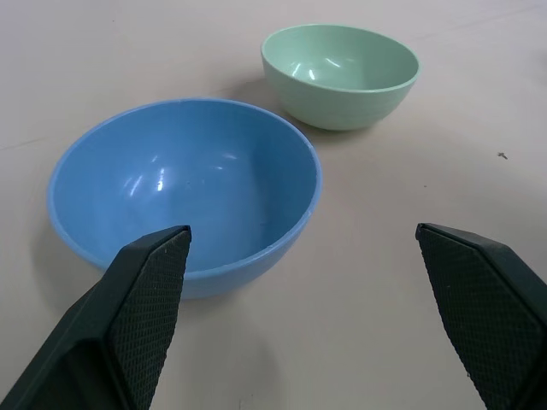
Input: Which lies at a shorter distance from the camera: the point at 359,70 or the point at 266,160? Answer in a sentence.
Output: Of the point at 359,70 and the point at 266,160, the lower depth value goes to the point at 266,160.
Input: Tell me how far into the scene the point at 309,34 sits, measured from the camera. Answer in a sentence.
Output: The point at 309,34 appears at a camera distance of 13.1in.
Input: Would you say the point at 404,95 is behind the point at 514,313, depth-wise, from the camera's view? (Y/N)
Output: Y.
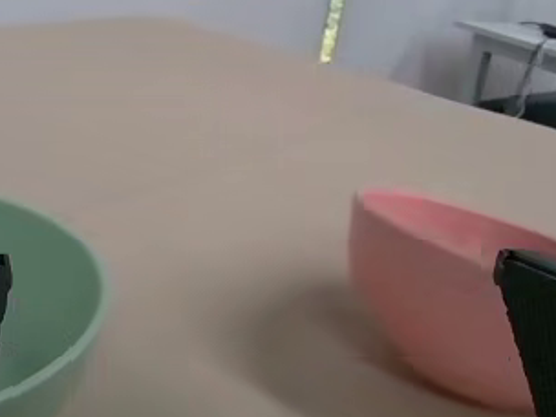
Input: Which lies at a shorter distance from the camera: the point at 249,317 or the point at 273,72? Answer in a sentence.
Output: Of the point at 249,317 and the point at 273,72, the lower depth value goes to the point at 249,317.
Input: Tell me how far into the scene the point at 331,412 sits, measured from the camera. Answer in a sentence.
Output: The point at 331,412 appears at a camera distance of 10.7in.
Input: Would you say the point at 275,286 is behind the point at 350,401, depth-wise, from the camera's view? (Y/N)
Output: Y.
